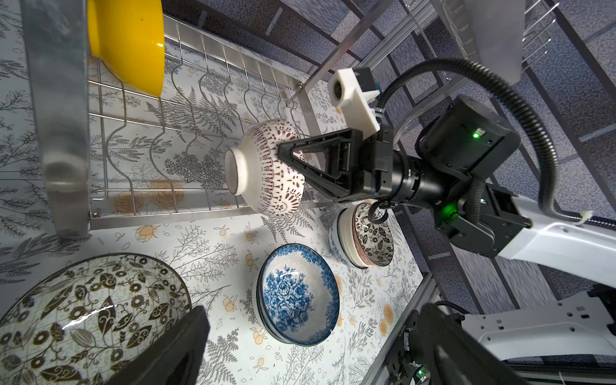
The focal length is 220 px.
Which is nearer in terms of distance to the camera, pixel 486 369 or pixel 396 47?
pixel 486 369

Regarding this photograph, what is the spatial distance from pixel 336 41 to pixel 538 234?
68.6 cm

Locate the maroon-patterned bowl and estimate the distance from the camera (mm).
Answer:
(266,173), 218 mm

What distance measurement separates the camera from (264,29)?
1.791 ft

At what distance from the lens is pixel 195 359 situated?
9.0 centimetres

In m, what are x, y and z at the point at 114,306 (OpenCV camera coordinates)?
(-0.191, 0.105, 0.210)

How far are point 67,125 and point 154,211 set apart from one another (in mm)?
174

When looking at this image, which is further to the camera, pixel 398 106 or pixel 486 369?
pixel 398 106

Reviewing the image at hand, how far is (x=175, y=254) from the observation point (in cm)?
26.7

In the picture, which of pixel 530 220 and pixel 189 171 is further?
pixel 189 171

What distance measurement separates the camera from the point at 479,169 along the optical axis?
223 millimetres

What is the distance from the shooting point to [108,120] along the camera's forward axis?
27.4 centimetres

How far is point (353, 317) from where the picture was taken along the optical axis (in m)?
0.43

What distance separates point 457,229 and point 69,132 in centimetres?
32.4

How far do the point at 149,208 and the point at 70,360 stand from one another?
0.14 metres

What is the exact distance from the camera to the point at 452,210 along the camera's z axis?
24.2 cm

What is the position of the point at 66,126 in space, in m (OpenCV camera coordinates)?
(-0.133, -0.033, 0.118)

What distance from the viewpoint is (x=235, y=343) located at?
0.901 ft
